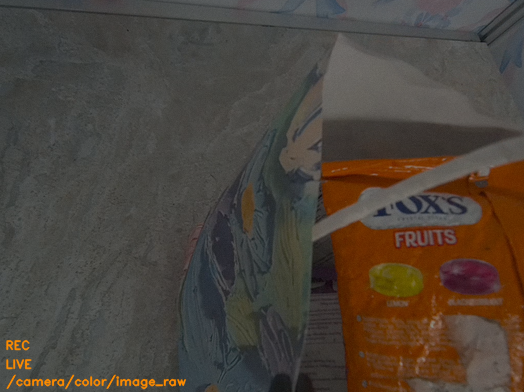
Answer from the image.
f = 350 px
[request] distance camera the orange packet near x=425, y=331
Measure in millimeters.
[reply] The distance from the camera to the orange packet near x=425, y=331 is 115 mm.
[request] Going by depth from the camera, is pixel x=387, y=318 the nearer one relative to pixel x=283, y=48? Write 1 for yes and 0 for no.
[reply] 1
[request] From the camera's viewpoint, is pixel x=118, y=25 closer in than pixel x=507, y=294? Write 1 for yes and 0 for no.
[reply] 0
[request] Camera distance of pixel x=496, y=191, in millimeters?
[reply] The distance from the camera to pixel x=496, y=191 is 134 mm.
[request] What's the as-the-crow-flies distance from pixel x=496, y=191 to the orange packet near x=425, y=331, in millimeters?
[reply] Between pixel x=496, y=191 and the orange packet near x=425, y=331, the distance is 64 mm.
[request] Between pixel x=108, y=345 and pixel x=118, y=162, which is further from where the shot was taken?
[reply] Between pixel x=108, y=345 and pixel x=118, y=162, the one that lies farther from the camera is pixel x=118, y=162.
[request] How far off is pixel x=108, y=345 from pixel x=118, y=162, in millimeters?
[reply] distance from pixel x=118, y=162 to pixel x=108, y=345 is roughly 153 mm
